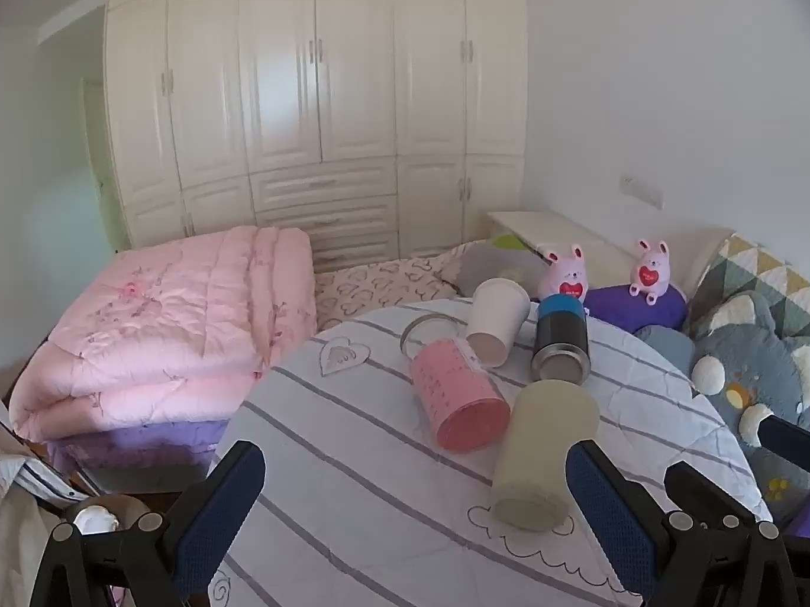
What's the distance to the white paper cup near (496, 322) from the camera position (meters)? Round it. ~0.38 meters
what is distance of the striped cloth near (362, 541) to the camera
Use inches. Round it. ~9 inches
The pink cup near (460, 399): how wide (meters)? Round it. ~0.06 meters
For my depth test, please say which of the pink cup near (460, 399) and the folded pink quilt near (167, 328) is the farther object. the folded pink quilt
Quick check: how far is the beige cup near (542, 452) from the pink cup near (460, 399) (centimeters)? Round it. ~8 centimeters
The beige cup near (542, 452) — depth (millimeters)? ~229 millimeters
